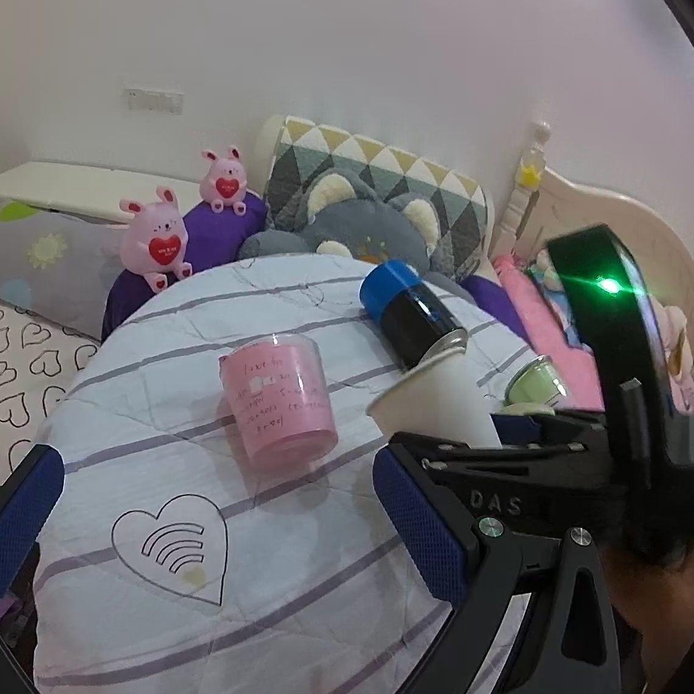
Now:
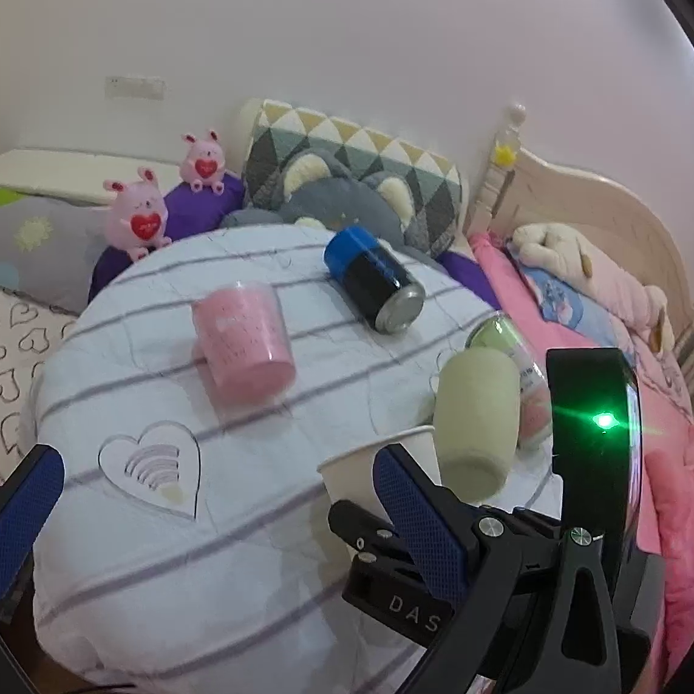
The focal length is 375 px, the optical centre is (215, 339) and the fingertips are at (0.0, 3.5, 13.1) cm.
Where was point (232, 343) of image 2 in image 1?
[268, 408]
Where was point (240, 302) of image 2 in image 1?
[276, 358]
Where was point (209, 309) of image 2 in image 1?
[240, 366]
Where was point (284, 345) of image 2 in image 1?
[325, 408]
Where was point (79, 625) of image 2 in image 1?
out of view
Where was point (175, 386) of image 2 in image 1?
[199, 450]
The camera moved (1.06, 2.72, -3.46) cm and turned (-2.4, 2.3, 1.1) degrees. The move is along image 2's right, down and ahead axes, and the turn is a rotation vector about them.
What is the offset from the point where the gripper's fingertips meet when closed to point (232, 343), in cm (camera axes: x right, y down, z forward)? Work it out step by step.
Same point in image 1: (268, 408)
Lens distortion: small
Without the rotation = (268, 408) rotated by (2.4, -2.3, -1.1) degrees = (254, 391)
Shift in y = 391 - 343 = 48 px
Pixels from centre = 391 - 339 = 52 px
Depth = (focal length * move down - pixels from centre * move ahead) / shift = (375 * 2.72 - 52 * (-3.46)) / 48 = (1020 - (-179.92)) / 48 = 1199.92 / 48 = 25.0 cm
Right of the camera = (x - centre x) * depth / focal length = (232 - 215) * 25.0 / 375 = 1.1 cm
Down from the camera = (y - centre y) * depth / focal length = (343 - 339) * 25.0 / 375 = 0.3 cm
Offset = (right, down, depth) - fingertips = (1.1, 0.3, 25.0) - (0.0, 3.5, 13.1) = (1.1, -3.2, 11.9) cm
Would closing now pinch that exact spot? no
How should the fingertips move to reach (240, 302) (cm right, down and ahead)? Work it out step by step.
Same point in image 1: (276, 358)
Lens distortion: small
Without the rotation = (276, 358) rotated by (2.4, -2.3, -1.1) degrees = (261, 341)
Shift in y = 341 - 302 = 39 px
Pixels from centre = 341 - 339 = 2 px
Depth = (focal length * move down - pixels from centre * move ahead) / shift = (375 * 2.72 - 2 * (-3.46)) / 39 = (1020 - (-6.92)) / 39 = 1026.92 / 39 = 26.3 cm
Right of the camera = (x - centre x) * depth / focal length = (240 - 215) * 26.3 / 375 = 1.8 cm
Down from the camera = (y - centre y) * depth / focal length = (302 - 339) * 26.3 / 375 = -2.6 cm
Offset = (right, down, depth) - fingertips = (1.8, -2.6, 26.3) - (0.0, 3.5, 13.1) = (1.8, -6.1, 13.2) cm
Would closing now pinch that exact spot? no
